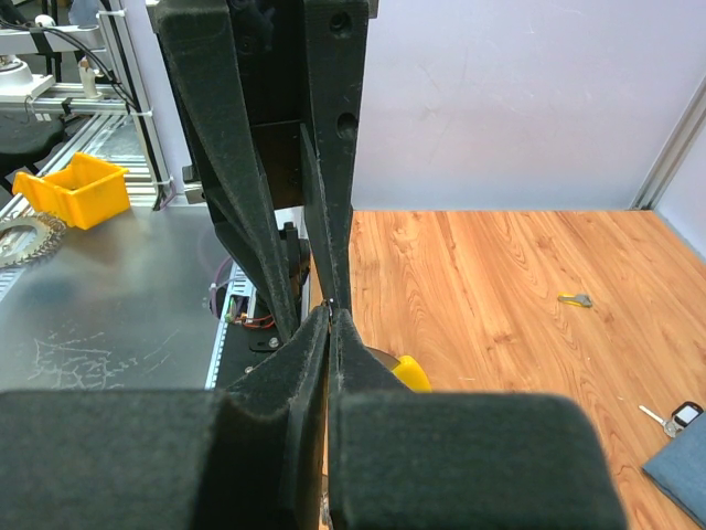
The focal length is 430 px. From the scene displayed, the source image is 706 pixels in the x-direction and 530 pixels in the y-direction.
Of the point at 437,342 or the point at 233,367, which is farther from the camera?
the point at 437,342

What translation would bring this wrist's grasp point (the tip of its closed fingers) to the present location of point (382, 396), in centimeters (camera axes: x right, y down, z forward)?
(0.9, -0.9, -11.6)

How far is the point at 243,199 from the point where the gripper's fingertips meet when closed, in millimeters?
52

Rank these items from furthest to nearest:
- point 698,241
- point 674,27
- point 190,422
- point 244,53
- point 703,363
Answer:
point 698,241, point 674,27, point 703,363, point 244,53, point 190,422

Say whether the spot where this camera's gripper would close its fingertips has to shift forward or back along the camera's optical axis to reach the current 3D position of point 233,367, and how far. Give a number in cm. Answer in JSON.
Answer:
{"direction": "forward", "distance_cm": 42.5}

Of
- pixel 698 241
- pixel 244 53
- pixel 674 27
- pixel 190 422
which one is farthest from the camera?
pixel 698 241

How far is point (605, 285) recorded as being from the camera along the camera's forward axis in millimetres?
720

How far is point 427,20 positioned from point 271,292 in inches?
27.06

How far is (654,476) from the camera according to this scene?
1.560 feet

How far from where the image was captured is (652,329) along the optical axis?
650mm

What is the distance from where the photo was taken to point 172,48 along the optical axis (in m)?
0.128

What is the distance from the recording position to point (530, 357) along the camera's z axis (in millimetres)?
605

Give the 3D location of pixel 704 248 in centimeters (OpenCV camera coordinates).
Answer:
(67.0, -2.5, 80.2)

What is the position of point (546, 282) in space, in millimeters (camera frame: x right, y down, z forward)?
(332, 33, 720)

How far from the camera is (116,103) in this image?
116.0cm

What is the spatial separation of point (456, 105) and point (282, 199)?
0.680 metres

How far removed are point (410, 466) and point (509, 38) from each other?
2.724 ft

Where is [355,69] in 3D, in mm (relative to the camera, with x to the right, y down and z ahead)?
(2, -67, 147)

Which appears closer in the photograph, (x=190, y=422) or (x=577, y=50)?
(x=190, y=422)

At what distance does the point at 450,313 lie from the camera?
66.3 centimetres

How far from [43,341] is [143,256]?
0.650 feet

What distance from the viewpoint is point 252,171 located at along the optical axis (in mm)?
150

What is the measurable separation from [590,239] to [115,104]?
1.210m

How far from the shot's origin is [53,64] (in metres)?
1.283

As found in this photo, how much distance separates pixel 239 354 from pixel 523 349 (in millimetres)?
402

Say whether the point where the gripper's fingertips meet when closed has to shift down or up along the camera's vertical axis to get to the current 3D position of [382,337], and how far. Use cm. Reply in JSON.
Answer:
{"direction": "down", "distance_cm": 8.9}

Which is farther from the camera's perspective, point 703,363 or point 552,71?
point 552,71
